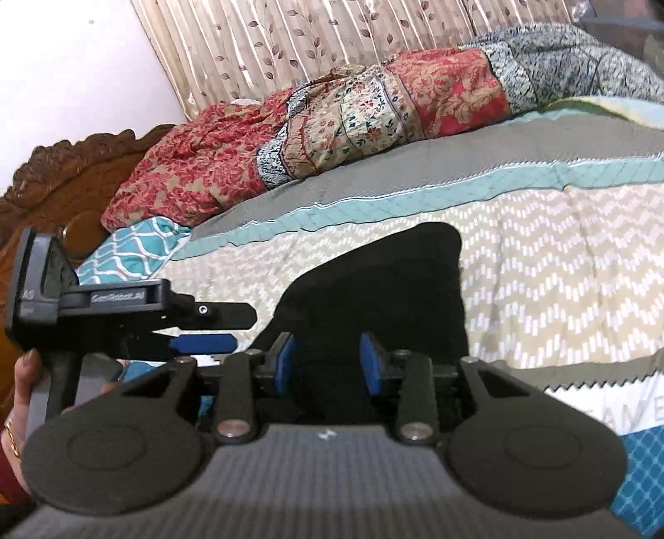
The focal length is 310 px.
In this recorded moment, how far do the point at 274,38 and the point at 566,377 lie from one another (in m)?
1.533

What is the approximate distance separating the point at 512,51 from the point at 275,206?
0.732 m

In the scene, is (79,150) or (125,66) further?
(125,66)

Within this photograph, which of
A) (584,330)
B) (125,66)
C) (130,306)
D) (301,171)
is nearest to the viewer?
(130,306)

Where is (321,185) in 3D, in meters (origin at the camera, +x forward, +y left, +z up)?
(0.689, 0.016, 0.191)

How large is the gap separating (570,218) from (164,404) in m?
0.403

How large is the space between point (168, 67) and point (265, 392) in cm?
182.5

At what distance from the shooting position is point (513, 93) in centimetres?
52.8

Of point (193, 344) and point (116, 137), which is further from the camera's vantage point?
point (116, 137)

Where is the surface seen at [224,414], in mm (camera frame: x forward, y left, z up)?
(61, 23, -32)

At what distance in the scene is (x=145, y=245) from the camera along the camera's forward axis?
81.6cm

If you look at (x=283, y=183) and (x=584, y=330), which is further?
(x=283, y=183)

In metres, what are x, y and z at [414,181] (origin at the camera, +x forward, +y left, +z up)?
(0.537, -0.158, 0.160)

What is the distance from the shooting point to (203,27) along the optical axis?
1.109m

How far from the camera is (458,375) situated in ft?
0.270

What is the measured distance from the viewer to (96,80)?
94.1cm

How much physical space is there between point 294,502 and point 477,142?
672mm

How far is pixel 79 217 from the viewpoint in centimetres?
86.2

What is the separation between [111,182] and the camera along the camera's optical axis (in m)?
0.995

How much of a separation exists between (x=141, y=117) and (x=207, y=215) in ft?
2.771

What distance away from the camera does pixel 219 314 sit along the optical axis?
0.615 feet

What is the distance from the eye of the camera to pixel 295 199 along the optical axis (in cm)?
69.3

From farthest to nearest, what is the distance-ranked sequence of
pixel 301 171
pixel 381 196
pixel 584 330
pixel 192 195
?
pixel 192 195 → pixel 301 171 → pixel 381 196 → pixel 584 330
